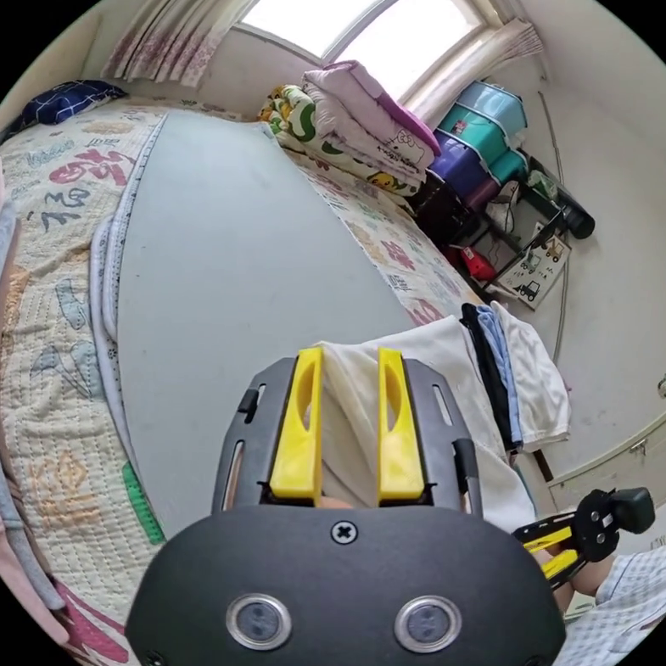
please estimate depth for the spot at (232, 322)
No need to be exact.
283 millimeters.
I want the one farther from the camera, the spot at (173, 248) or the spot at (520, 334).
The spot at (520, 334).
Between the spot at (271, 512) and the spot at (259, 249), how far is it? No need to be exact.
418 millimeters.
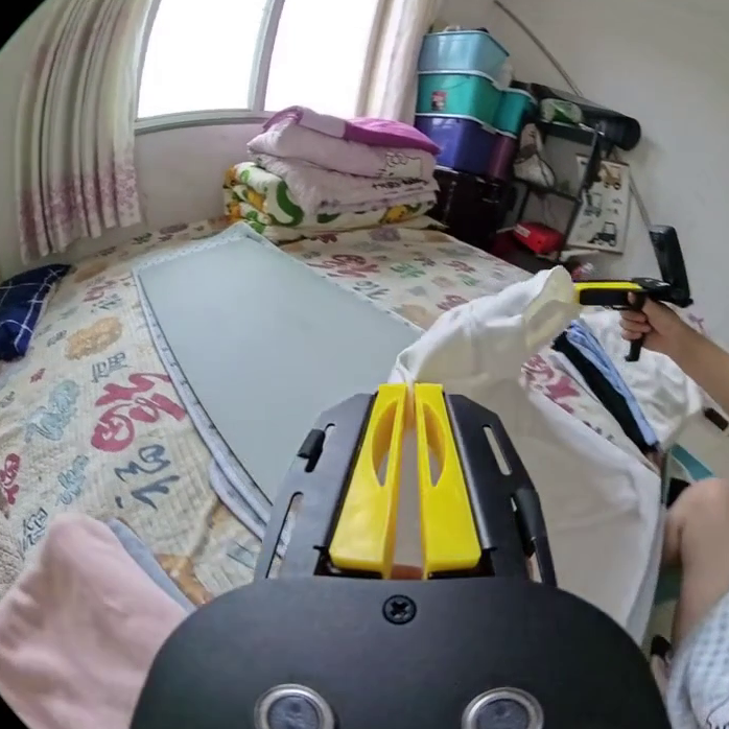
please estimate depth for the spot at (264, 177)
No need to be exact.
1197 millimeters.
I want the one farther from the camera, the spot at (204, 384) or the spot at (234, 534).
The spot at (204, 384).
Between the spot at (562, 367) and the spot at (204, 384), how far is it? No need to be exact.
977 millimeters.
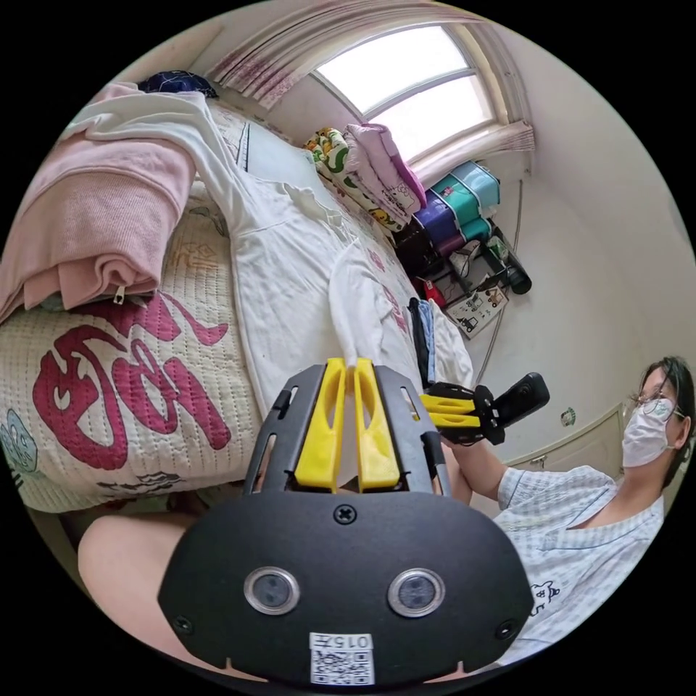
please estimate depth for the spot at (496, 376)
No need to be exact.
2473 millimeters.
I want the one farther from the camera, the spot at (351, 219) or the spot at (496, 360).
The spot at (496, 360).
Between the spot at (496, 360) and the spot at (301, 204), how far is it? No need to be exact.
3018 millimeters.
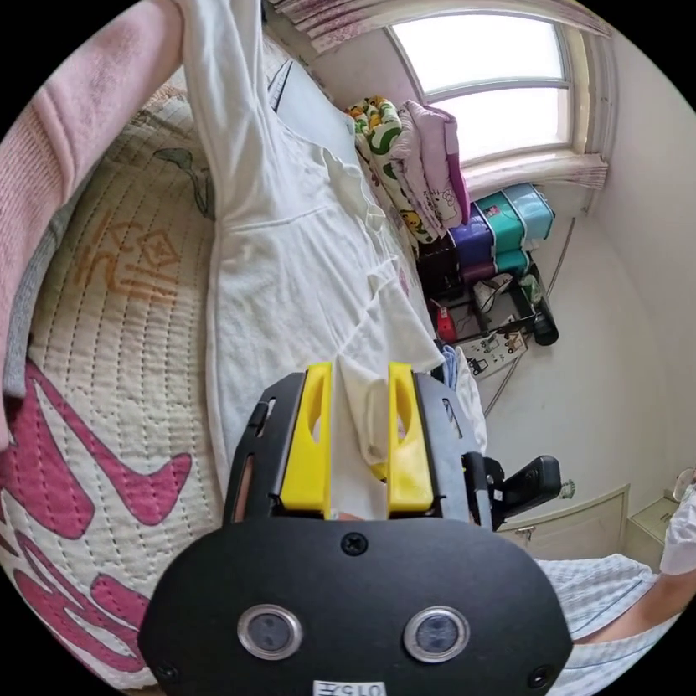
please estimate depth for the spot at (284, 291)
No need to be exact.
226 millimeters.
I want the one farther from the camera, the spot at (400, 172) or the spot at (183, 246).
The spot at (400, 172).
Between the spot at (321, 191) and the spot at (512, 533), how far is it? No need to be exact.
3796 millimeters.
